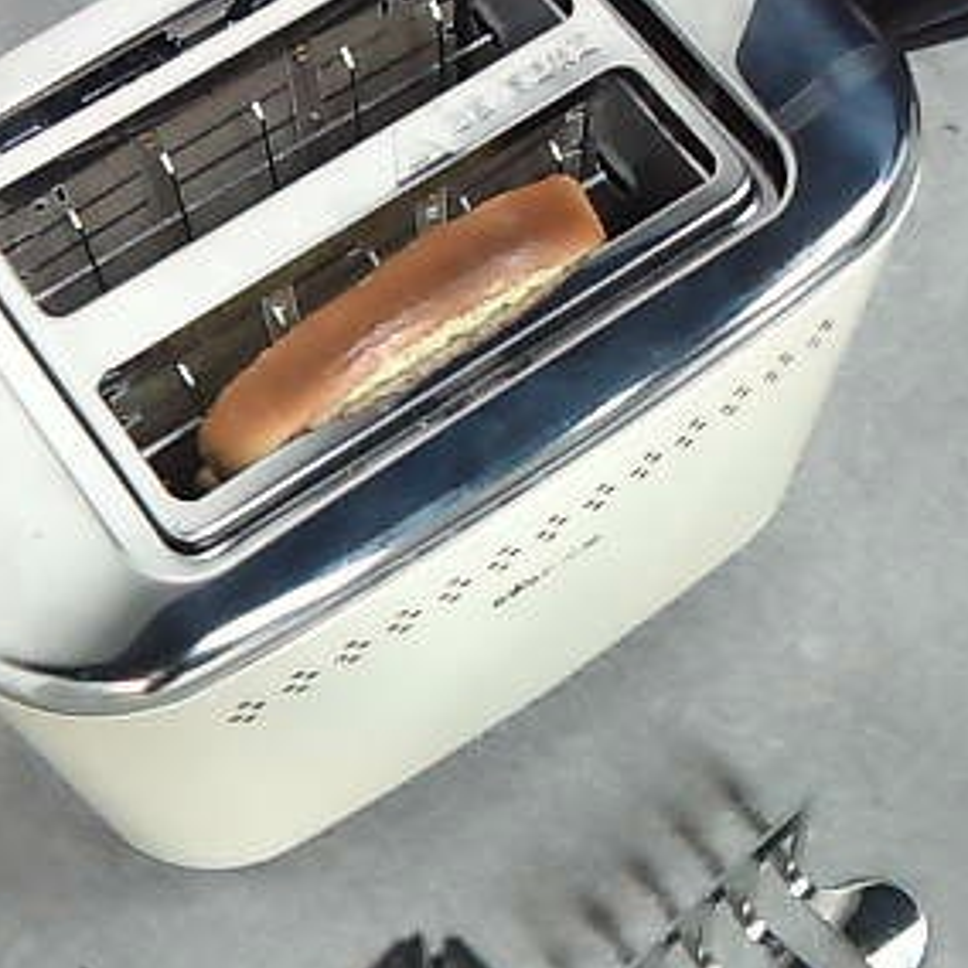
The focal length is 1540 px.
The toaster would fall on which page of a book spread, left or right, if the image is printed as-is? Left
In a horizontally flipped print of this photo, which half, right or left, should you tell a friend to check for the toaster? Right
